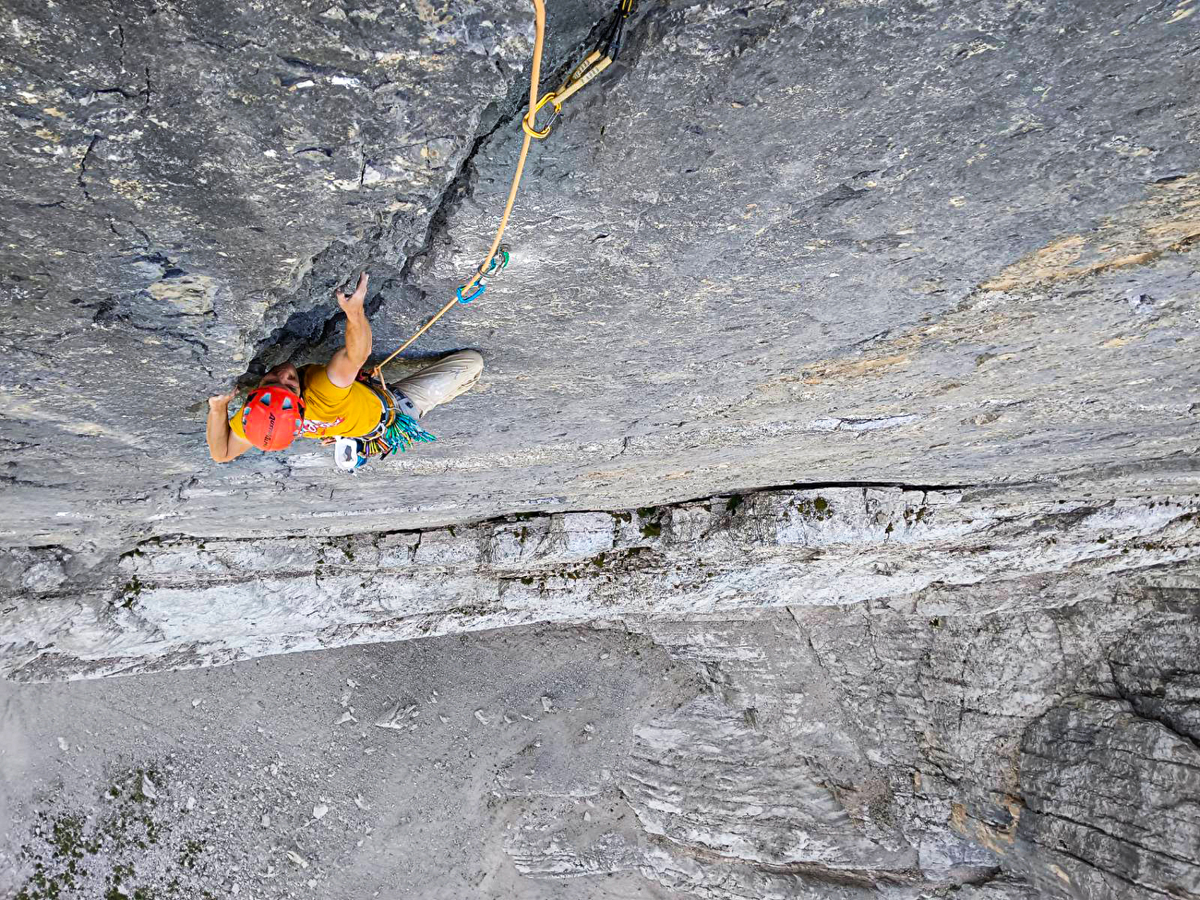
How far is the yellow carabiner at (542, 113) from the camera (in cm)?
213.9
